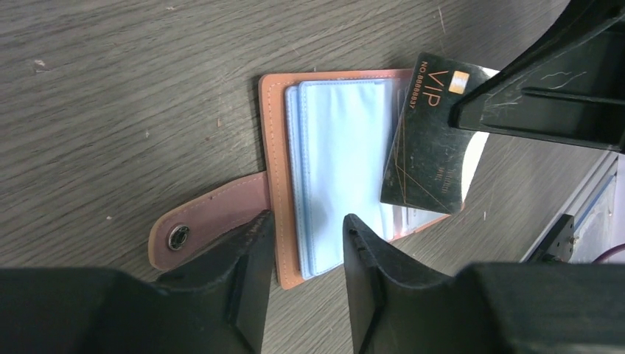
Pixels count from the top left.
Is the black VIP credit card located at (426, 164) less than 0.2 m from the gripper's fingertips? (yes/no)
Yes.

